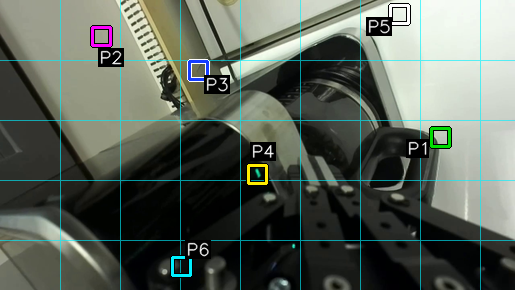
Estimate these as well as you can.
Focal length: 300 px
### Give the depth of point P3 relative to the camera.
Approximately 63.6 cm.

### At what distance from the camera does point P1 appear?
Approximately 38.2 cm.

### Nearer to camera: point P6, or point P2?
Point P6.

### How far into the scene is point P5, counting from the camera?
Approximately 34.2 cm.

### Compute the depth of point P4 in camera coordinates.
Approximately 16.8 cm.

